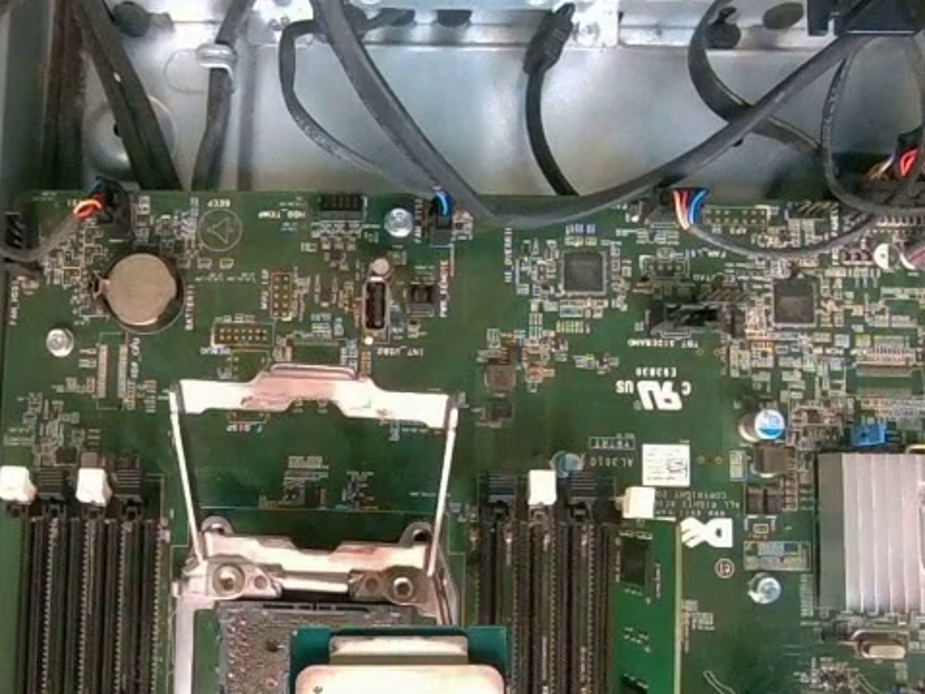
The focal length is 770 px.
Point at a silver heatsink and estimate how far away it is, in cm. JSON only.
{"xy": [896, 515], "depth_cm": 19.4}
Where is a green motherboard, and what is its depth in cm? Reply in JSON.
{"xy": [611, 354], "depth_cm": 21.1}
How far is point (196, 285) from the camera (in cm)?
21.6
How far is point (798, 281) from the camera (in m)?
0.21
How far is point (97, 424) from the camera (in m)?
0.21
